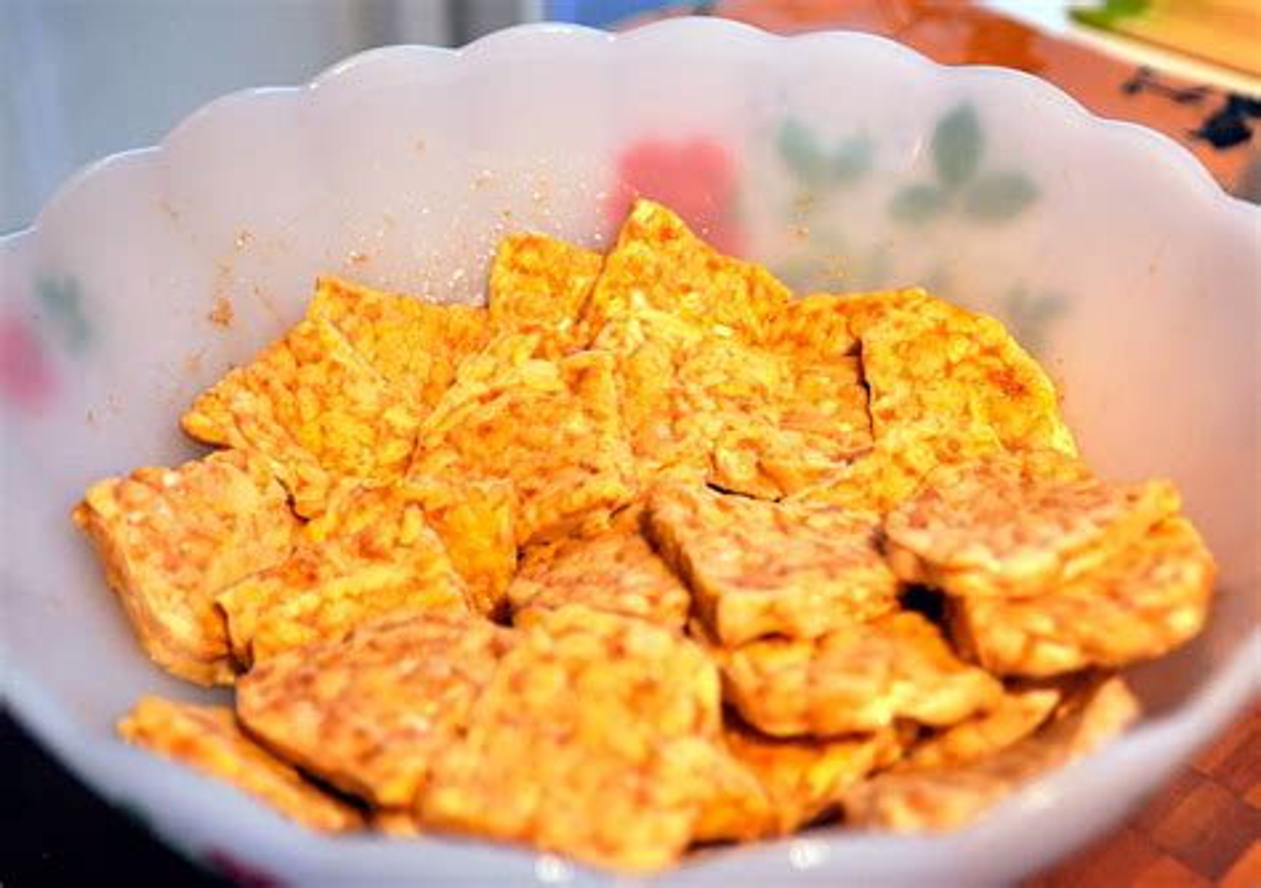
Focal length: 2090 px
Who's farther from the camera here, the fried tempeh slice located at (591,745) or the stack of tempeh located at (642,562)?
the stack of tempeh
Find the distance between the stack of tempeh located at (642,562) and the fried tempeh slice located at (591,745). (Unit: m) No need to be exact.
0.06 m
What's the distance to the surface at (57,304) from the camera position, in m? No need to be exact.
0.40 m
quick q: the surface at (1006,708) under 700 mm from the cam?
yep
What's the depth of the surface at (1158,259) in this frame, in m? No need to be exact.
0.40 m
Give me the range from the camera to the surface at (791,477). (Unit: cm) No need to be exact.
40 cm
